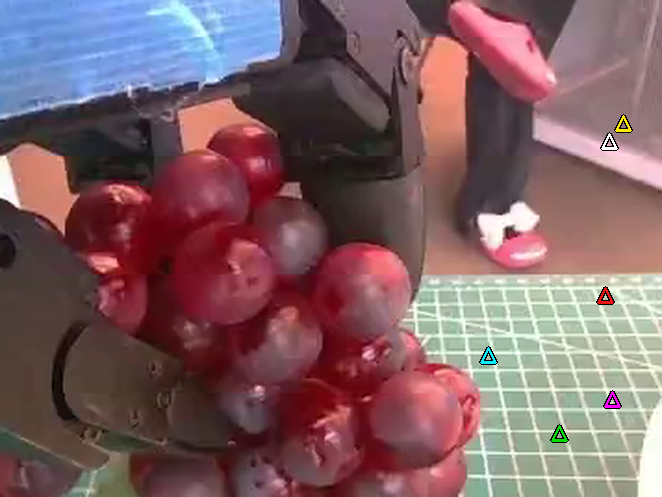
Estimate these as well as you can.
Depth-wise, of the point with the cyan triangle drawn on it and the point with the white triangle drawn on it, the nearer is the point with the cyan triangle drawn on it.
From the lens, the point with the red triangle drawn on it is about 342 millimeters away.
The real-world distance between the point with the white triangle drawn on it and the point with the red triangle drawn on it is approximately 1398 millimeters.
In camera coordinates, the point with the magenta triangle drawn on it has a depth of 289 millimeters.
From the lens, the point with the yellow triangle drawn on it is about 1585 millimeters away.
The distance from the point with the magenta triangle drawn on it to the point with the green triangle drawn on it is 29 millimeters.
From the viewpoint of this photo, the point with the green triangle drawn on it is 276 millimeters away.
